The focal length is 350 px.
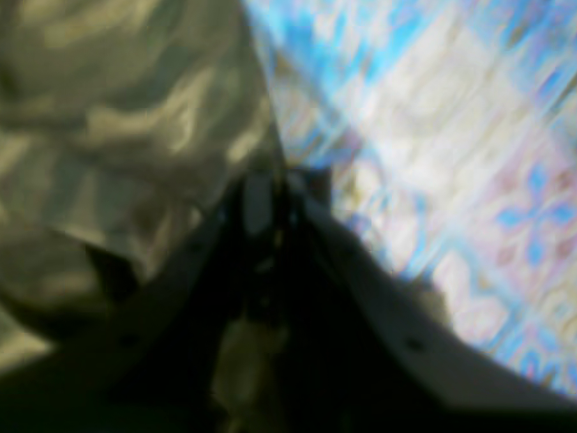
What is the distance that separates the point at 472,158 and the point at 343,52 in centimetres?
10.0

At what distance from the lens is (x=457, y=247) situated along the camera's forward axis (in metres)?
0.219

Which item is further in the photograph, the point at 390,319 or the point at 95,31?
the point at 95,31

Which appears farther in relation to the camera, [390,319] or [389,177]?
[389,177]

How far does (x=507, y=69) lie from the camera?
0.710 feet

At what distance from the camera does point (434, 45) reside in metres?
0.201

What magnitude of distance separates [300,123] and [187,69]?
0.064 meters

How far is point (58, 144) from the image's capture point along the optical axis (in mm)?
134

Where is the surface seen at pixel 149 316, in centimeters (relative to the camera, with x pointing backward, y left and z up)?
(-6.2, 2.5, -1.8)

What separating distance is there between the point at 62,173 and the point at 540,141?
0.268m

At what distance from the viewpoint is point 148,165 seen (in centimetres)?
14.4

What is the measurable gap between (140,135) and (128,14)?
4.8 centimetres

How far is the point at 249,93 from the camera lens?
15.4 centimetres

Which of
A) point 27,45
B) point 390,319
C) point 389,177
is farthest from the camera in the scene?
point 389,177

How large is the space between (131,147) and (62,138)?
2.6 cm

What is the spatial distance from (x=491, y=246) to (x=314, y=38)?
0.164 metres

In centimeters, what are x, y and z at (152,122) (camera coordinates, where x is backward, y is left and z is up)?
(-14.3, 5.7, 3.9)

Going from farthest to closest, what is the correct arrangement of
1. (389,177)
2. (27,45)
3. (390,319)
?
(389,177) > (27,45) > (390,319)

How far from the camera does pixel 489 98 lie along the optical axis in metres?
0.215

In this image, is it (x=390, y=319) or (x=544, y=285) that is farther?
(x=544, y=285)

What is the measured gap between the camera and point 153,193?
0.474 feet

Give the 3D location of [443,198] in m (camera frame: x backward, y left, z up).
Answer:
(-0.213, -0.091, 0.011)

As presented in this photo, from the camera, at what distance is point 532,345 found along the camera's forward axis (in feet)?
0.792
